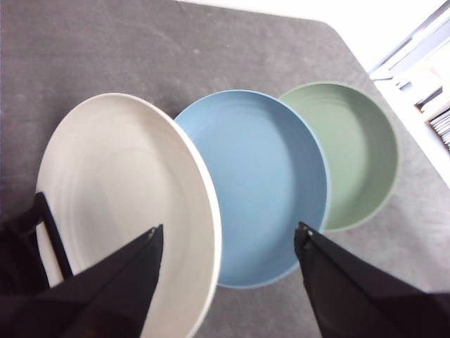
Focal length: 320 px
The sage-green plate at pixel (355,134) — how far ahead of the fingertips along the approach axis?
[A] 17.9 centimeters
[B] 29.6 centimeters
[B]
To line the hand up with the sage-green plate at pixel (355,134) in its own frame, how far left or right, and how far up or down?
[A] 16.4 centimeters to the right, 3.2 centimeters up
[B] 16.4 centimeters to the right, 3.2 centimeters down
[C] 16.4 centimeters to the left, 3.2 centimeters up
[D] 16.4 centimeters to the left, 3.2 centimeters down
[B]
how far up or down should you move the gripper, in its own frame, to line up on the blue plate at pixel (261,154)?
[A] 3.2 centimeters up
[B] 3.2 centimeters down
[B]
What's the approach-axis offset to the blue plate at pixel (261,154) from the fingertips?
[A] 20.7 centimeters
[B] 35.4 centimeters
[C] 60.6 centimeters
[A]
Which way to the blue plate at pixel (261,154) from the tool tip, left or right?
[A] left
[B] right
[B]
